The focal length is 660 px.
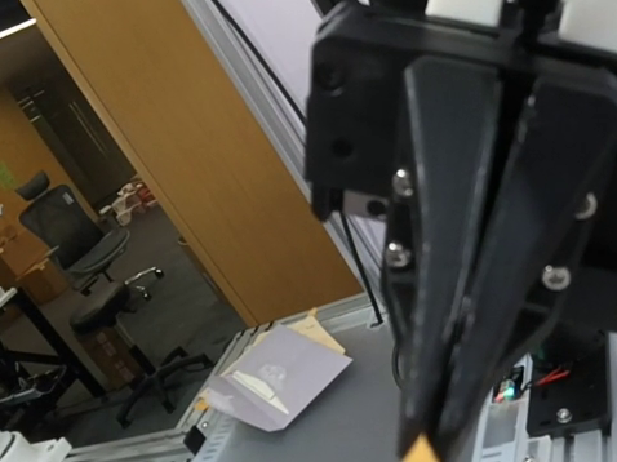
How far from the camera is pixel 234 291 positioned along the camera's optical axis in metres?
1.716

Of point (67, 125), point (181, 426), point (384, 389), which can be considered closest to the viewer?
point (384, 389)

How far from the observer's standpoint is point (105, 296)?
125.26 inches

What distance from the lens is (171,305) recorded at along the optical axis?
4.055m

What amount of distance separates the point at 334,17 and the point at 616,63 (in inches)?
2.69

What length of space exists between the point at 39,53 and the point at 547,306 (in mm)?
6175

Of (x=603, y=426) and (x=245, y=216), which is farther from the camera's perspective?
(x=245, y=216)

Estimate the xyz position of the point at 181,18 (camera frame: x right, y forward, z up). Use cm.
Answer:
(-27.5, 137.8, 45.8)

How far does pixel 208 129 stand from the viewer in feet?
4.919

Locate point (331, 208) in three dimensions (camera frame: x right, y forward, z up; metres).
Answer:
(0.006, 0.188, 0.006)

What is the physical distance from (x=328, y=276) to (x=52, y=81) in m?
5.021

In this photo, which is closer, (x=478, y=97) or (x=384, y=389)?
(x=478, y=97)

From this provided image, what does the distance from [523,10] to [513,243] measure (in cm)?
6.4

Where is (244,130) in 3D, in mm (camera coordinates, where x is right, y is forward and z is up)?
(-144, 1475, 225)

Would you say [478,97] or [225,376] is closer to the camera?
[478,97]

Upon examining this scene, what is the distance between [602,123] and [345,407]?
611 mm

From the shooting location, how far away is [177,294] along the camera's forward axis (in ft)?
13.729

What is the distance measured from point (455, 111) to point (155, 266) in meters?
4.879

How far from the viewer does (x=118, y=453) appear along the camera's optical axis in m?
0.858

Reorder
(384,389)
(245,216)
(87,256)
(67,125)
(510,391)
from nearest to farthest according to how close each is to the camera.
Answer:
(510,391), (384,389), (245,216), (87,256), (67,125)

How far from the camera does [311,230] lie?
1553 millimetres

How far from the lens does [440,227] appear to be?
11.2 cm

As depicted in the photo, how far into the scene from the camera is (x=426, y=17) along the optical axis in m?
0.157
